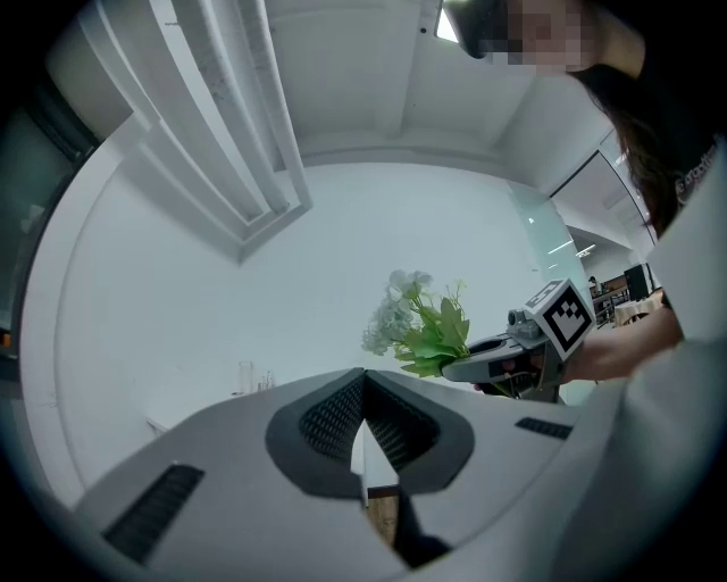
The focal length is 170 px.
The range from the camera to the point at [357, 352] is 815 millimeters.
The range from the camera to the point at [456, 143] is 1198 millimeters.
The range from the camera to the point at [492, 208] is 1034 millimeters.
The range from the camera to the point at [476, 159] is 1170 millimeters.
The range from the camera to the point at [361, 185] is 1039 millimeters.
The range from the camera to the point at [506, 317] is 860 millimeters.
